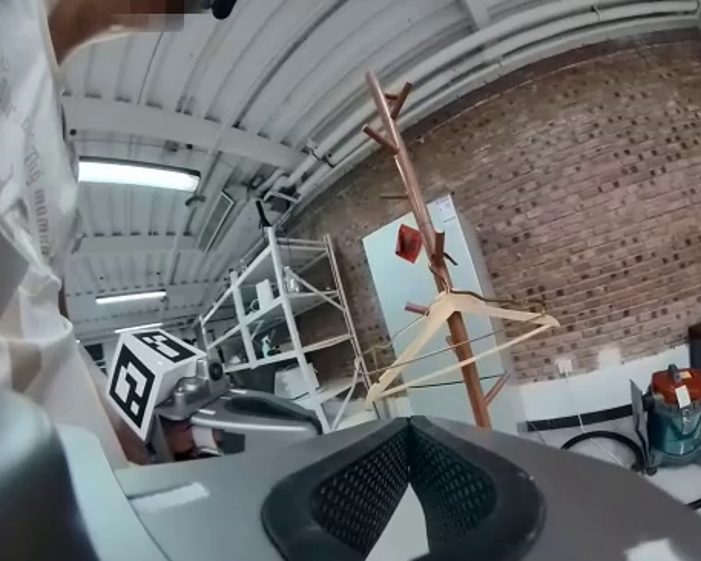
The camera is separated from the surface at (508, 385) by 0.8 m.
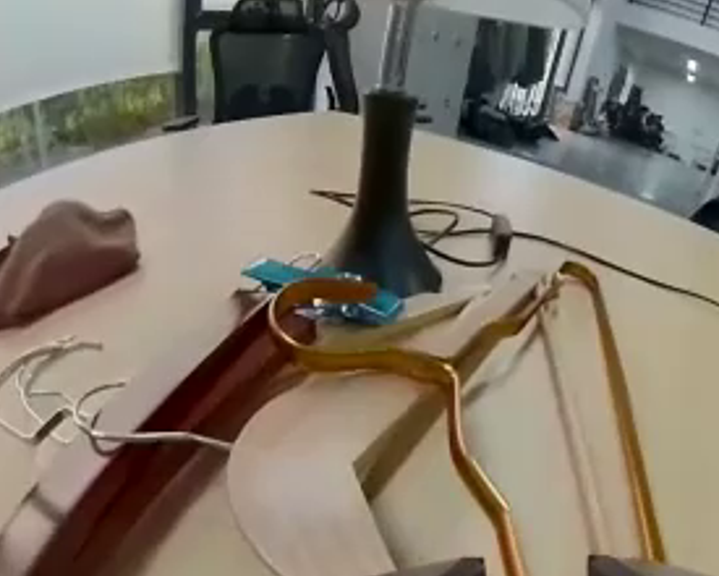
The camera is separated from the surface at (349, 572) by 0.1 m.
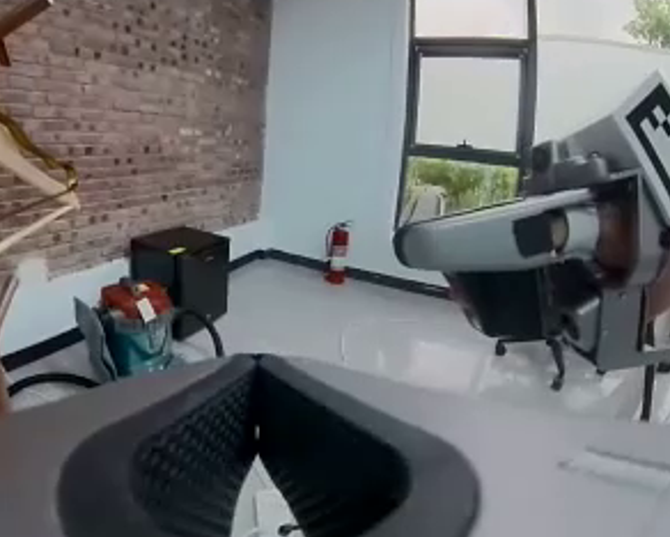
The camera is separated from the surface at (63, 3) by 0.9 m.
